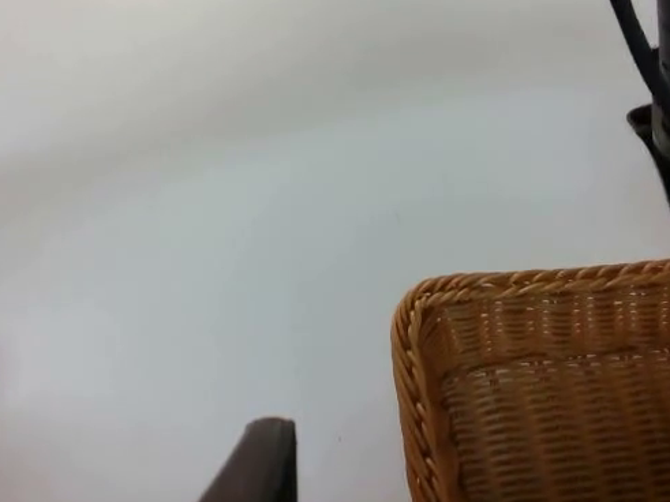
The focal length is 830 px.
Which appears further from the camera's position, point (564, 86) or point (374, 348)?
point (564, 86)

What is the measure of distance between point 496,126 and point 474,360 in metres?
0.182

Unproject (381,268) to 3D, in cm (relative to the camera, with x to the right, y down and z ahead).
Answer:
(2.8, 1.0, 50.6)

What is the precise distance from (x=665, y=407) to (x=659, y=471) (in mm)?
35

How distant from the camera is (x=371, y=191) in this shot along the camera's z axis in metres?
0.533

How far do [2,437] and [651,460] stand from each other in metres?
0.344

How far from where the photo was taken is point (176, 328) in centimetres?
48.2

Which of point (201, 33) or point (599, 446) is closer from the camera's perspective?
point (599, 446)

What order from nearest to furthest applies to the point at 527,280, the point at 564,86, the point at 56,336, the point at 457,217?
the point at 527,280
the point at 56,336
the point at 457,217
the point at 564,86

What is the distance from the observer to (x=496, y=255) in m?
0.514

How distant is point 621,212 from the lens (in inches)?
20.97

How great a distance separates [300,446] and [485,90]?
280 millimetres

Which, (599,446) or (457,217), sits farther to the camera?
(457,217)

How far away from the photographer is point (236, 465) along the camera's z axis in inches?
3.91

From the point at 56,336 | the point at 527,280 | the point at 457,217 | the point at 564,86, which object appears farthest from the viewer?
the point at 564,86

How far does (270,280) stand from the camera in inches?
19.66

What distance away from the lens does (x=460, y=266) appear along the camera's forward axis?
20.04 inches

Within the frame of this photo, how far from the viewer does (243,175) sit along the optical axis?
53.6 cm

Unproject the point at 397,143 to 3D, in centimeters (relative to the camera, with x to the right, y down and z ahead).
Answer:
(4.2, -7.1, 55.3)

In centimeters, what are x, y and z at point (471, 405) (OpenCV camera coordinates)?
(7.4, 8.4, 45.1)

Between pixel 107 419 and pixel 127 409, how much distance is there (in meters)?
0.012

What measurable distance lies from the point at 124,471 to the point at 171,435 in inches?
1.15

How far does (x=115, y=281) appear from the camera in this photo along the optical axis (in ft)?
1.623
